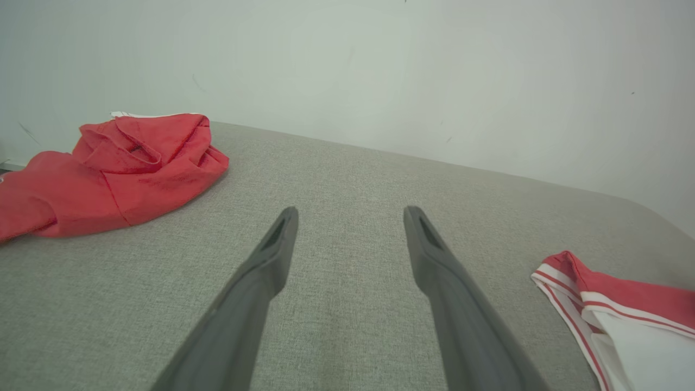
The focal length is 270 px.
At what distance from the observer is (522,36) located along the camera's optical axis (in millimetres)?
513

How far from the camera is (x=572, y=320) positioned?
0.757 ft

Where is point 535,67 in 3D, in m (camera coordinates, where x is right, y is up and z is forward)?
(0.398, 0.296, 0.543)

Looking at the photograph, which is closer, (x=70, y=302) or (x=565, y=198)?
(x=70, y=302)

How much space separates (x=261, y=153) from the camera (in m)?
0.367

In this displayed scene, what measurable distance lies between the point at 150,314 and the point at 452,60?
2.073 feet

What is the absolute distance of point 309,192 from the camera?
0.307 meters

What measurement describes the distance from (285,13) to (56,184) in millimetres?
470

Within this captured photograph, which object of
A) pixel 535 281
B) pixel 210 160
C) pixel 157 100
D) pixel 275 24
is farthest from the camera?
pixel 157 100

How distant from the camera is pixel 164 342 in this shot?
0.544ft

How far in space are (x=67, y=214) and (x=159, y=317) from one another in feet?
0.380

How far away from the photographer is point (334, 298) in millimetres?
208

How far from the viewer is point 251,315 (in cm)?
6.7

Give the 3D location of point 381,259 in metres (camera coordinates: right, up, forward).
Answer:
(0.031, -0.050, 0.245)

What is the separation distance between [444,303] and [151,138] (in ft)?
1.054

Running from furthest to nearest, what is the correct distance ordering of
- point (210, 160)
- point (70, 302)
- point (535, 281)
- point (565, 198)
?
point (565, 198)
point (210, 160)
point (535, 281)
point (70, 302)

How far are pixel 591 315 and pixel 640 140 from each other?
73.3cm

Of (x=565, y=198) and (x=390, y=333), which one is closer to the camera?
(x=390, y=333)

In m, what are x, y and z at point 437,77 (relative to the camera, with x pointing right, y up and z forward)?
(0.191, 0.275, 0.558)

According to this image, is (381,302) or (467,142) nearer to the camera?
(381,302)

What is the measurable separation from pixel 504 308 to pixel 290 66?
0.558 metres

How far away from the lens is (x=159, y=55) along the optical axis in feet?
1.718

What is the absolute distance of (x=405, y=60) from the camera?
53.9 centimetres
